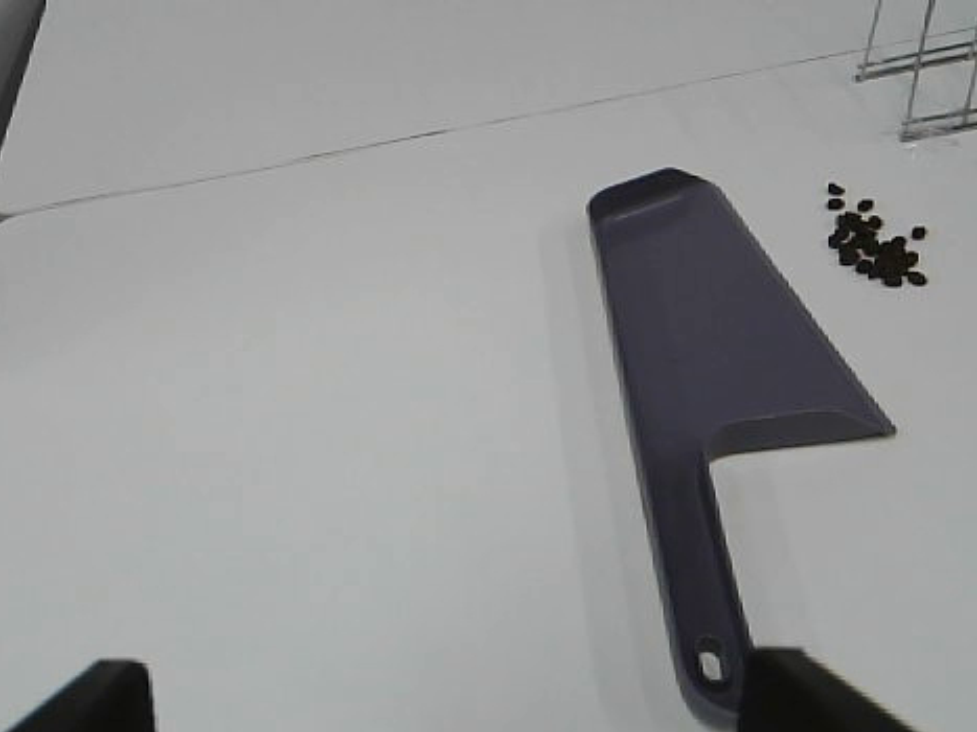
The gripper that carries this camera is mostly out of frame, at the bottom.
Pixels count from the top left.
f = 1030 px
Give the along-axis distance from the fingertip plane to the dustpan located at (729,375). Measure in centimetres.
37 centimetres.
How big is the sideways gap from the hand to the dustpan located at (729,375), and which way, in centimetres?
Right by 14 centimetres.
